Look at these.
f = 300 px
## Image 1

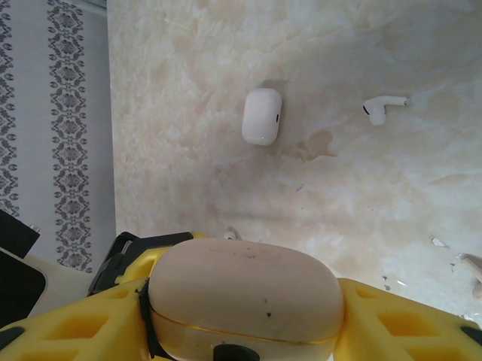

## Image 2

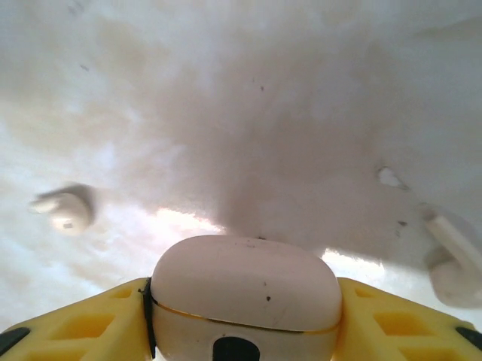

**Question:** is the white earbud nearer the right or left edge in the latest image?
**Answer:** left

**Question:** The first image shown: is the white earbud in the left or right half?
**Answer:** right

